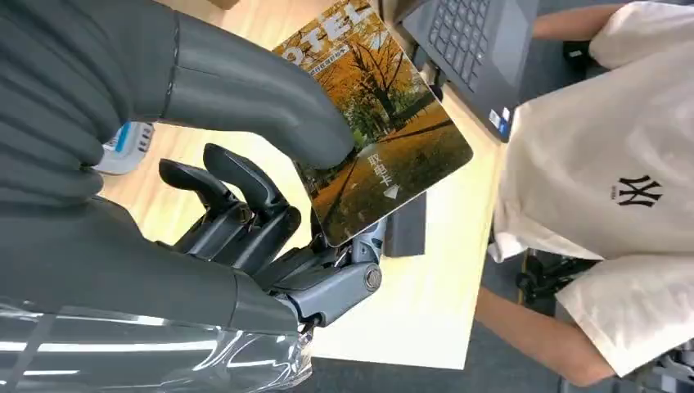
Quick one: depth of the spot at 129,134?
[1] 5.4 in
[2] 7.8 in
2
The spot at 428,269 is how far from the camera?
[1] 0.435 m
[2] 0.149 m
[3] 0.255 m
1
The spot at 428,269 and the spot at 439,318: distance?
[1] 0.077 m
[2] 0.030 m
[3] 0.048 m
1
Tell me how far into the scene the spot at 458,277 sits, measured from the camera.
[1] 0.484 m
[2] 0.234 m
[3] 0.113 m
1
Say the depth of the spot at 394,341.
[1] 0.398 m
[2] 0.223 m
1
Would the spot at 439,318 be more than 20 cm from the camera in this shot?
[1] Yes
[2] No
1
